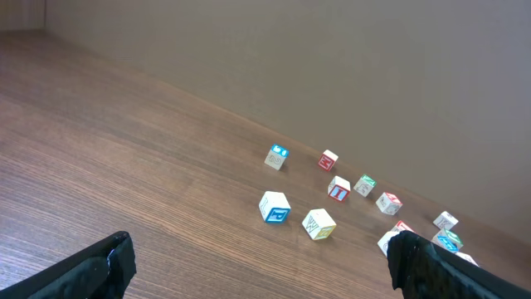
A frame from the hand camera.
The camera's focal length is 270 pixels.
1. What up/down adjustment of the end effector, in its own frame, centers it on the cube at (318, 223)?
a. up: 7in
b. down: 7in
b.
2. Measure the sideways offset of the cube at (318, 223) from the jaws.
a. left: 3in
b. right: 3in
b.
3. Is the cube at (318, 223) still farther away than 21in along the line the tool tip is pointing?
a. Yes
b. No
b.
